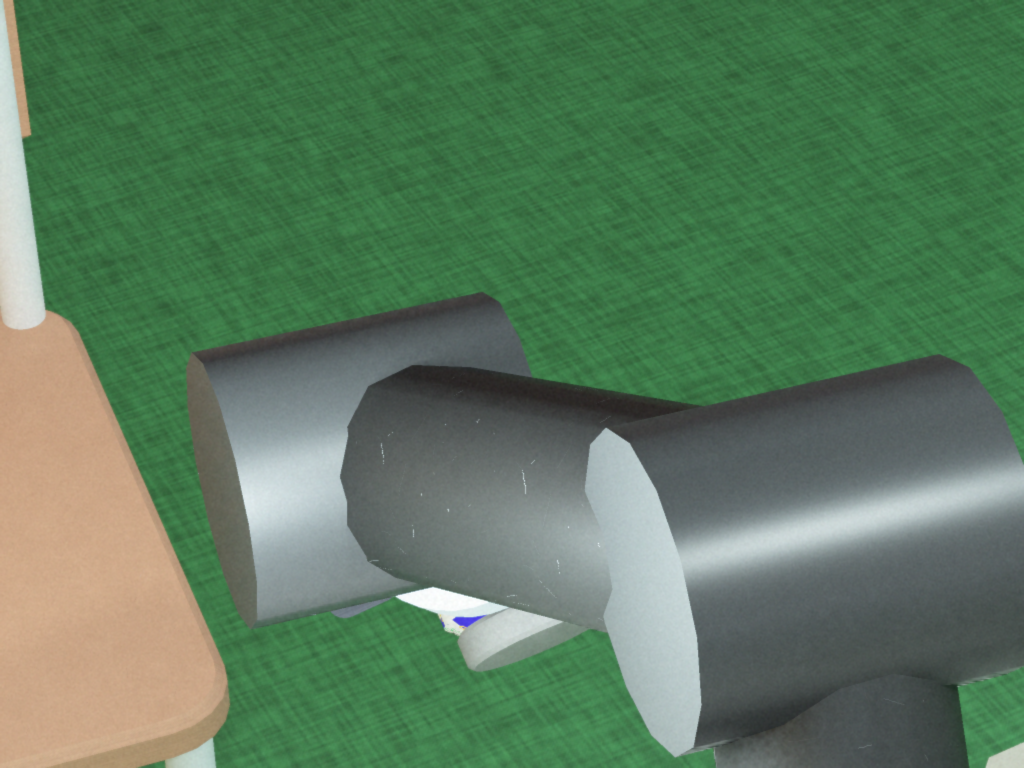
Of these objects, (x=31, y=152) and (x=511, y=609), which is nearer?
(x=511, y=609)

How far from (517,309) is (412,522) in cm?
180.5

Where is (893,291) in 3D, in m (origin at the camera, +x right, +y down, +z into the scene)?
(0.343, -0.083, 2.771)

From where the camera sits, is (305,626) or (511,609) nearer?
(511,609)

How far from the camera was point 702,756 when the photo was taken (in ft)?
7.583

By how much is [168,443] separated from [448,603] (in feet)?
4.871

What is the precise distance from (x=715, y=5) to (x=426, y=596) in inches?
81.76

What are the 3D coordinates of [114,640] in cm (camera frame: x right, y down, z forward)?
(-22.5, 14.5, 174.5)

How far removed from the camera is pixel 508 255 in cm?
282.5

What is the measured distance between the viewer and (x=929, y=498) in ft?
2.725

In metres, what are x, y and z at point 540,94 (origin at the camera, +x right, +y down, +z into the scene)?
(0.028, -0.286, 3.039)

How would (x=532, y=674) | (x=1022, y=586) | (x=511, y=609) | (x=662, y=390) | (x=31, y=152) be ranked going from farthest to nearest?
(x=31, y=152) → (x=662, y=390) → (x=532, y=674) → (x=511, y=609) → (x=1022, y=586)

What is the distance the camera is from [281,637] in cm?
242.3

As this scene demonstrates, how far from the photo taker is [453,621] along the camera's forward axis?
1.227m

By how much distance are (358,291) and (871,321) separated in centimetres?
46.2

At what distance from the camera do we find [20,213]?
1.927 meters

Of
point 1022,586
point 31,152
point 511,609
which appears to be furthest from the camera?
point 31,152

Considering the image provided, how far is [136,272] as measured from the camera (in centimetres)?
281.3

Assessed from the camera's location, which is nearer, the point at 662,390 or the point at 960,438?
the point at 960,438

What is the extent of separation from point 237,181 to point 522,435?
6.660 ft

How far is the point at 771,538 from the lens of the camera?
81.9 cm

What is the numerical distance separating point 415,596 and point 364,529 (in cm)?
18.3

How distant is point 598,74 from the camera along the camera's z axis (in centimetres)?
306.6
